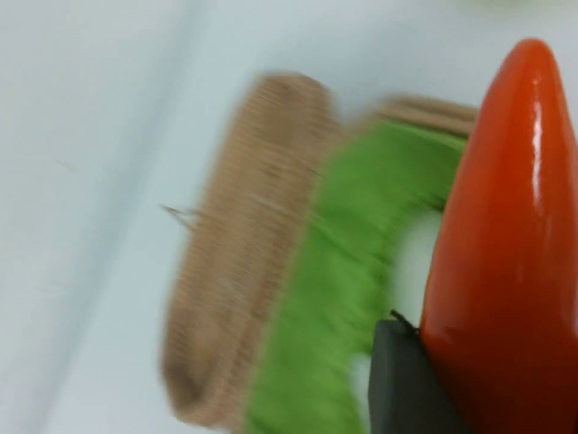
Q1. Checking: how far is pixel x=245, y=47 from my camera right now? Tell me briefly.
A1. I'd say 569 mm.

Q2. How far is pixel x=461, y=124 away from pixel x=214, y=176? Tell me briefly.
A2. roughly 285 mm

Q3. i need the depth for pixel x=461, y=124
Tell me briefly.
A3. Around 276 mm.

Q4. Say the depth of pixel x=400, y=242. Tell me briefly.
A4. 367 mm.

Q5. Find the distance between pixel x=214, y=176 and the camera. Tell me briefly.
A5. Pixel x=214, y=176 sits about 514 mm away.

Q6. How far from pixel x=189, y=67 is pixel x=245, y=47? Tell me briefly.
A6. Approximately 87 mm.

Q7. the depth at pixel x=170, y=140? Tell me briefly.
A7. Somewhere near 620 mm.

